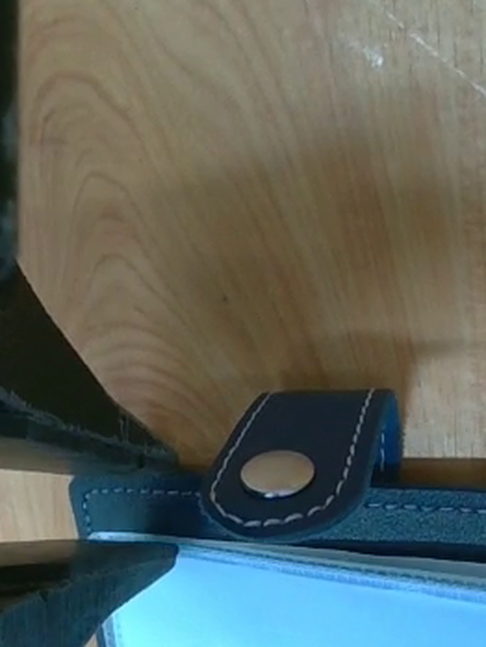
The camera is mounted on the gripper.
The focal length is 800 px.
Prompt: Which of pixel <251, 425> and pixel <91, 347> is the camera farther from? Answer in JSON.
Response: {"estimate": "pixel <91, 347>"}

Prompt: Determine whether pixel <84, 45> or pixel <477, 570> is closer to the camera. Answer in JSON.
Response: {"estimate": "pixel <477, 570>"}

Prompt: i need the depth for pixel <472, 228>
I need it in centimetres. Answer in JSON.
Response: {"estimate_cm": 12.5}

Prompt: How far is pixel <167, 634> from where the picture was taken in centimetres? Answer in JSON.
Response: {"estimate_cm": 14.4}

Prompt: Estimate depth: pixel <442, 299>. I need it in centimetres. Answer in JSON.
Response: {"estimate_cm": 12.7}

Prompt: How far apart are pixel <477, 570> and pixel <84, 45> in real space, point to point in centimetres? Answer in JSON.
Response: {"estimate_cm": 10.6}

